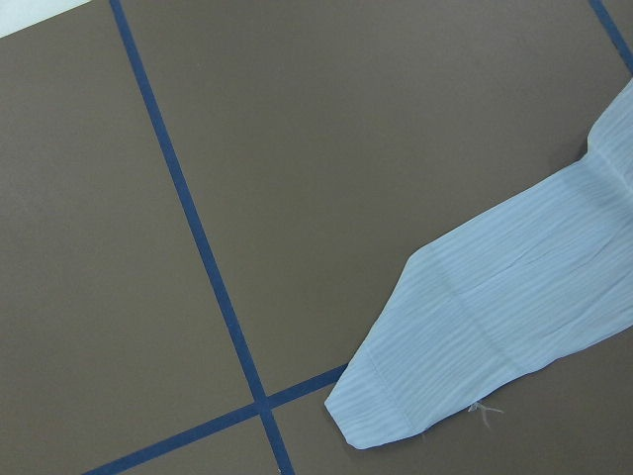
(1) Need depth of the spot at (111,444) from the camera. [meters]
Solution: It's roughly 0.363 meters from the lens.
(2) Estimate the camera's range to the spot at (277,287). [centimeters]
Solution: It's 37.8 centimeters away.
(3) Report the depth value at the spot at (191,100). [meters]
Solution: The depth is 0.409 meters.
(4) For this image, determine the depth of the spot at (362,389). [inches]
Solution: 13.9 inches from the camera.
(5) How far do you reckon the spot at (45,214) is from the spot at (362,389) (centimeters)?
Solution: I'd say 30.6 centimeters.
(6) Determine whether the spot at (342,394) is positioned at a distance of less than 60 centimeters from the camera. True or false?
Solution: true
